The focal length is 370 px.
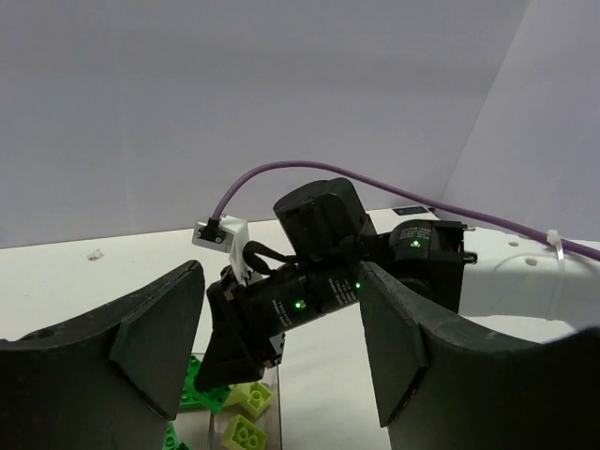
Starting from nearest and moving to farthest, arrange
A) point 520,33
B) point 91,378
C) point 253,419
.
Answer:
1. point 91,378
2. point 253,419
3. point 520,33

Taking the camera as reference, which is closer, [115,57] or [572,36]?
[115,57]

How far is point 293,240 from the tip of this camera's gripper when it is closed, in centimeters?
17.3

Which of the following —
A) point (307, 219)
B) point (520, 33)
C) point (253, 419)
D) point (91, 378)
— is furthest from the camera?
point (520, 33)

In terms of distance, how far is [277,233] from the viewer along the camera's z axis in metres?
0.808

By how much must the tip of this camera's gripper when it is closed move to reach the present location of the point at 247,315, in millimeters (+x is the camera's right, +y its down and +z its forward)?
(-35, 62, 183)

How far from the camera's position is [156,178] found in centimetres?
67.9

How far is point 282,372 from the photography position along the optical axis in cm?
53.6

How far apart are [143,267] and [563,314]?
0.609 meters

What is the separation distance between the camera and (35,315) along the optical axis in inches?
21.37

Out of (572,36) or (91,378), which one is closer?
(91,378)

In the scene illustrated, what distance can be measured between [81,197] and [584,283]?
2.303 ft

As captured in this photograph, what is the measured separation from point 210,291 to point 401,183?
736mm

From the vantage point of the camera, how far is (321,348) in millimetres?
583

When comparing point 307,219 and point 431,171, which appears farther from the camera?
point 431,171

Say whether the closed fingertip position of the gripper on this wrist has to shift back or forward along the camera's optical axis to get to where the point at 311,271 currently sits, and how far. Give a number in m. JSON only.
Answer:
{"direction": "forward", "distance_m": 0.178}

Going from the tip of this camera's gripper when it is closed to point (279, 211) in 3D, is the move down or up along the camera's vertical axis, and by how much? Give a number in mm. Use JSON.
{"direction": "up", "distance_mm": 31}

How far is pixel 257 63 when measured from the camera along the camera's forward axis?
2.069ft

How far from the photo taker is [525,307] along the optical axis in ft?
0.919

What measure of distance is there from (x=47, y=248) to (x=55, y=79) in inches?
11.83

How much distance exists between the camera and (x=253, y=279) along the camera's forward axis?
357 millimetres

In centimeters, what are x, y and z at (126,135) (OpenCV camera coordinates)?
(-27.9, -15.6, 61.3)

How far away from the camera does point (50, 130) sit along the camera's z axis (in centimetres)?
56.2

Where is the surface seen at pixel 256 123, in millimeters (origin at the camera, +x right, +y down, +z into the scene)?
(-69, -199, 695)

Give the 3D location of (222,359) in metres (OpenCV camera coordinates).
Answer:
(-0.067, 0.124, 0.349)

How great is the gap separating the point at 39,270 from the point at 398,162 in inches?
30.85

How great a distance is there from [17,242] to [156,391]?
2.320ft
